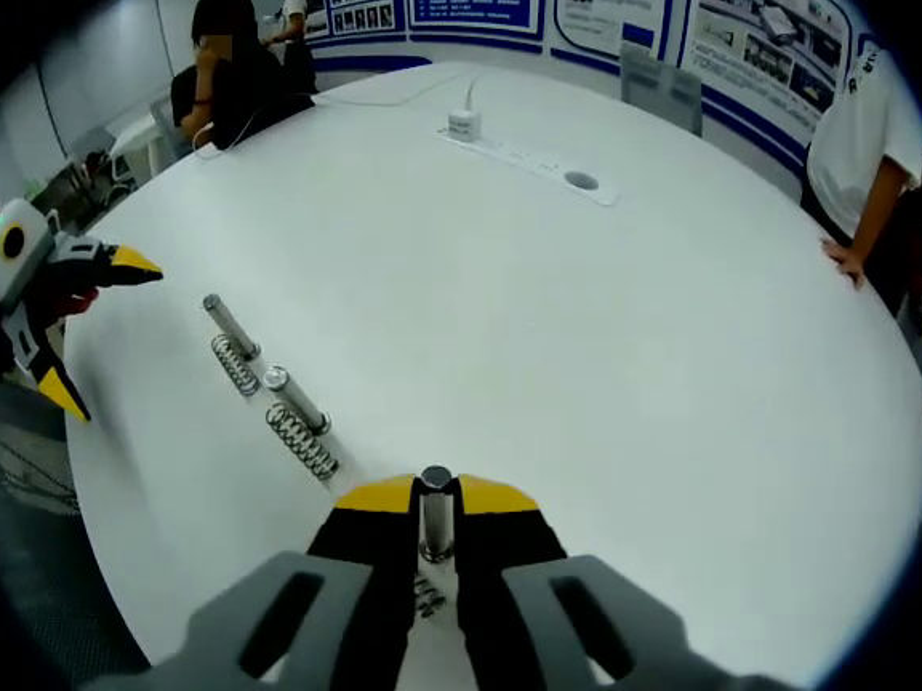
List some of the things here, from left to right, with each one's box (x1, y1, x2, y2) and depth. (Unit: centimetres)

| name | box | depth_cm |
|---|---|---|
| metal coil spring | [211, 334, 261, 397] | 20.1 |
| metal coil spring | [266, 403, 339, 480] | 17.0 |
| metal coil spring | [413, 573, 447, 617] | 12.0 |
| white power strip | [437, 128, 621, 206] | 32.8 |
| white power adapter | [448, 77, 482, 142] | 37.7 |
| gray chair | [619, 43, 703, 136] | 79.3 |

